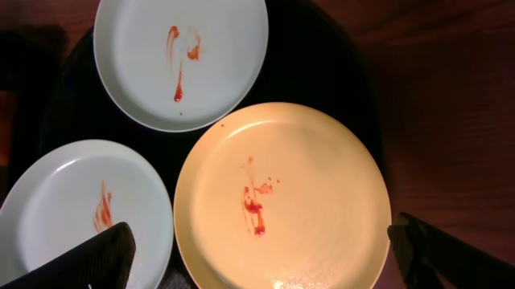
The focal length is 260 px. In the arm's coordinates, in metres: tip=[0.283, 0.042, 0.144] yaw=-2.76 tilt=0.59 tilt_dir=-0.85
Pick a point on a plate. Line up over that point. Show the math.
Plate: at (283, 216)
Where the gripper would land: (290, 202)
Error right in the image ≈ -0.006 m
Error up in the image ≈ -0.013 m
Image right, in the arm's axes = (cos(yaw), sin(yaw)) = (cos(-2.76), sin(-2.76)) = (-0.928, -0.372)
Image up, in the arm's axes = (-sin(yaw), cos(yaw)) = (0.372, -0.928)
Move = error right · image right + error up · image up = -0.006 · (-0.928, -0.372) + (-0.013) · (0.372, -0.928) = (0.001, 0.014) m
Target = tip + move = (0.283, 0.042) + (0.001, 0.014) = (0.284, 0.056) m
Length of the move = √(0.001² + 0.014²) = 0.014 m
Already lined up (within 0.02 m)? 0.014 < 0.02, so yes
